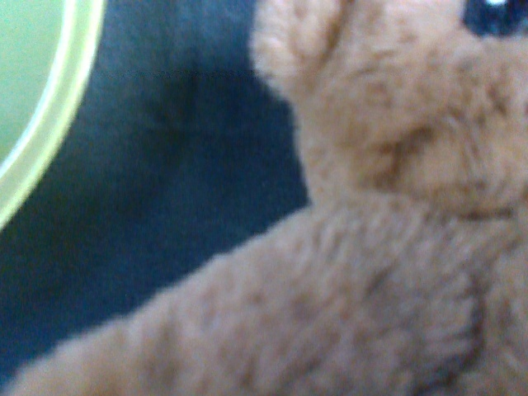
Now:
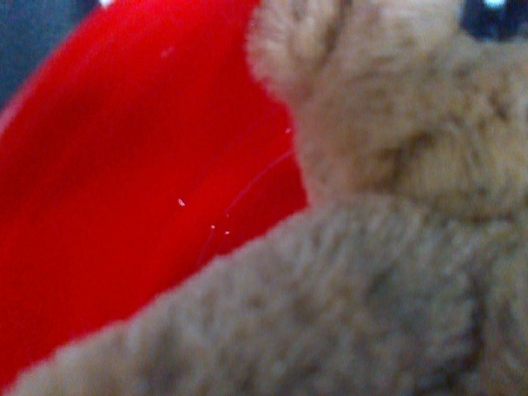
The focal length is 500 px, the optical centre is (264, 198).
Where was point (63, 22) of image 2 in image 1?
out of view
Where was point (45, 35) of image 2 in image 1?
out of view
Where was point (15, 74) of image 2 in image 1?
out of view
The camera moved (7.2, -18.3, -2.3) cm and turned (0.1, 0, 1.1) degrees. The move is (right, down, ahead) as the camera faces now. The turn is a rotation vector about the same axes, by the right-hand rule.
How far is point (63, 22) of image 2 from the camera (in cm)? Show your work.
Match in image 1: out of view, so can't triangulate
Depth ≈ 15.4 cm
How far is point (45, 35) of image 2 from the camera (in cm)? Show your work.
Match in image 1: out of view, so can't triangulate
Depth ≈ 15.4 cm
